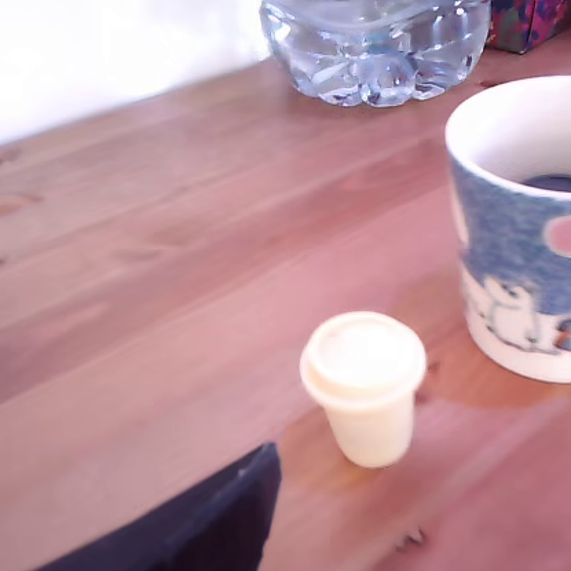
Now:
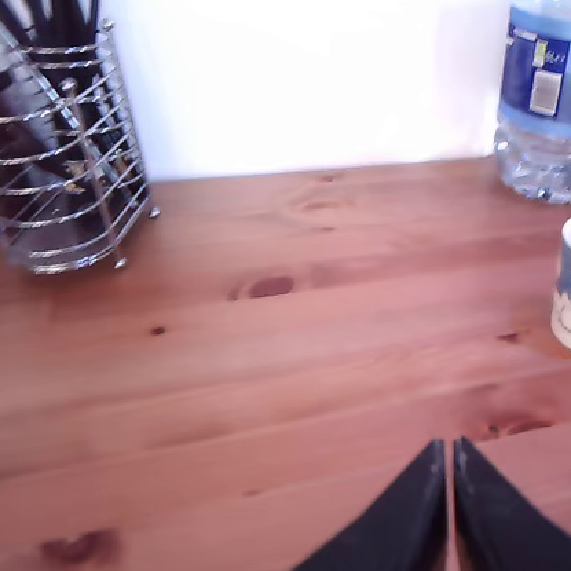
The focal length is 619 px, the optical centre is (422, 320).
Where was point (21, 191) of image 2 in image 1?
out of view
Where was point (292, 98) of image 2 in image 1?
out of view
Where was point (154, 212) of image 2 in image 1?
out of view
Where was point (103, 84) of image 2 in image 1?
out of view
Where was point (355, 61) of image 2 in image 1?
out of view
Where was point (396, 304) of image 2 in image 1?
[158, 394]
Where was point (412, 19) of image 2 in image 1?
out of view
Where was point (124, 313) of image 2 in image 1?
out of view
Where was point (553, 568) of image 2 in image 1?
on the gripper
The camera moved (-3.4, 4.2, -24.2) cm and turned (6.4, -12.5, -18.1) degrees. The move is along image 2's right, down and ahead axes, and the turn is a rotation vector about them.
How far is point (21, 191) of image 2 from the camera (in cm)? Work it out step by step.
Match in image 1: out of view, so can't triangulate
Depth ≈ 43.4 cm
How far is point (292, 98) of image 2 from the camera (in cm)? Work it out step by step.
Match in image 1: out of view, so can't triangulate
Depth ≈ 63.3 cm
